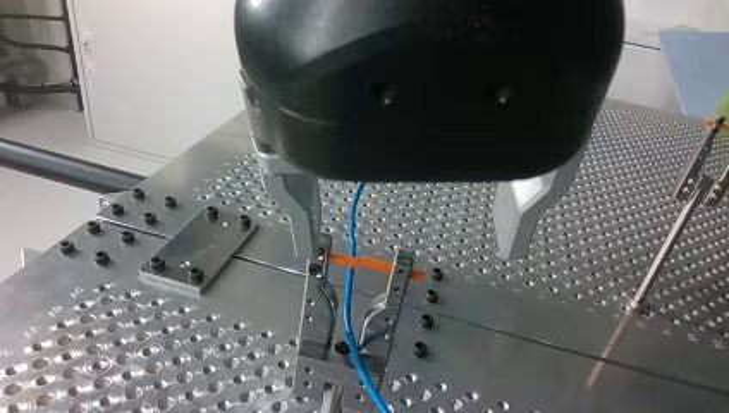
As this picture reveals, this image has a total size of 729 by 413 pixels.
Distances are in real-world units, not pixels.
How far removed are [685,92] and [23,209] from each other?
5.865 ft

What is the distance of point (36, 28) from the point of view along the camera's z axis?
77.17 inches

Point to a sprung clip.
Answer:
(353, 317)

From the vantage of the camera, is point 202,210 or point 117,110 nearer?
point 202,210

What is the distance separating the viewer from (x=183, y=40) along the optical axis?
160.9 cm

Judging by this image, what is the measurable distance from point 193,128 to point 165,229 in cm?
143.6

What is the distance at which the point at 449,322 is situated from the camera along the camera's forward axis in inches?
15.33

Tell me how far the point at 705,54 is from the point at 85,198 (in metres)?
1.758

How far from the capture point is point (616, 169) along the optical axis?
0.686 metres

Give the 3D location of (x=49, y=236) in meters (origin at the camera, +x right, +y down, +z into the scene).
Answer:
(-0.914, 0.039, 1.492)

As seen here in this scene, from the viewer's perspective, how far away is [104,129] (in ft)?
6.126

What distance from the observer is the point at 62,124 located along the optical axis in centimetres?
201.9

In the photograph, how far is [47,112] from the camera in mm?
2089

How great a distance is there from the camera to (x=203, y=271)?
0.385 meters

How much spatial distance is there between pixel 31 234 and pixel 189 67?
674mm

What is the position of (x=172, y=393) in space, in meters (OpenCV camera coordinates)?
(-0.114, 0.098, 0.303)

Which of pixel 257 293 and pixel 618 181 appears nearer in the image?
pixel 257 293

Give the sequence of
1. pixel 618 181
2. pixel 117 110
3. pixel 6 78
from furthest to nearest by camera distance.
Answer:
pixel 6 78 > pixel 117 110 > pixel 618 181
